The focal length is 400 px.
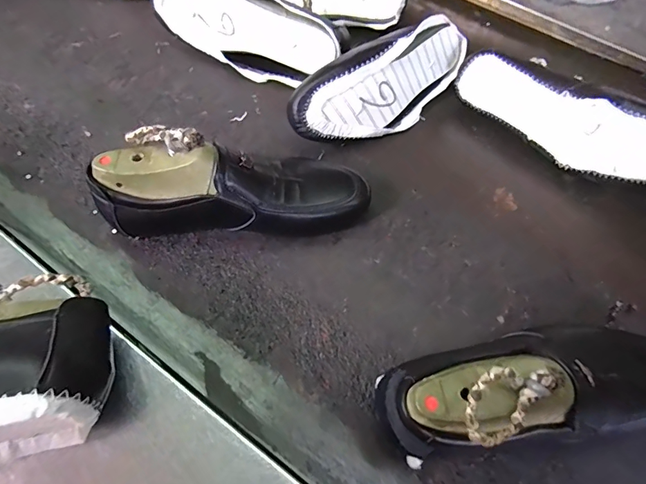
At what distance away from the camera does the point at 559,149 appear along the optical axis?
1.550 feet

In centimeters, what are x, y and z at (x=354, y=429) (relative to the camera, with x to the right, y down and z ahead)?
(2.6, 15.7, 33.7)

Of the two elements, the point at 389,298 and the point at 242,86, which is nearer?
the point at 389,298

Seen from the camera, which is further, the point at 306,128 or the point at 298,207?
the point at 306,128

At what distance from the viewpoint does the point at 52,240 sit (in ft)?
1.314

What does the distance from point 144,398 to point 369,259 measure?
9.35 inches

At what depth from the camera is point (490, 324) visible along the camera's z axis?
0.393 metres

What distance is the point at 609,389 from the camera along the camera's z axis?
1.006 ft

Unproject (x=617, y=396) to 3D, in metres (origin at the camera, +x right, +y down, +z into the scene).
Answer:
(0.225, 0.118, 0.308)

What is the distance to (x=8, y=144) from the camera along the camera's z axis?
46.1 centimetres

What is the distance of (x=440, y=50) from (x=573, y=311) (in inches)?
13.81

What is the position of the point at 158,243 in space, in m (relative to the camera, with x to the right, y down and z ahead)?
(-0.169, 0.002, 0.415)

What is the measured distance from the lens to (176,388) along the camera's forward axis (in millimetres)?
302

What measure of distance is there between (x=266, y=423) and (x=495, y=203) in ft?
1.122

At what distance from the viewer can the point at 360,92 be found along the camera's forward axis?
462mm

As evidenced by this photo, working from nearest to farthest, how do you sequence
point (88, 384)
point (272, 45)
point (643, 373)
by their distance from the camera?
point (88, 384), point (643, 373), point (272, 45)

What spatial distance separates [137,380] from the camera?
30.5 cm

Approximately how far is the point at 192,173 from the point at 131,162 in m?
0.056

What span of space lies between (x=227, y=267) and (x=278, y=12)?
323 mm

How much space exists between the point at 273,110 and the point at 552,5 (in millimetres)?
464

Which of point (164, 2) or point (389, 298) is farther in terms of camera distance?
point (164, 2)

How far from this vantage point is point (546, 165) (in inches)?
19.76

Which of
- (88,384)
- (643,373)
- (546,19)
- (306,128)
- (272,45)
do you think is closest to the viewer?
(88,384)
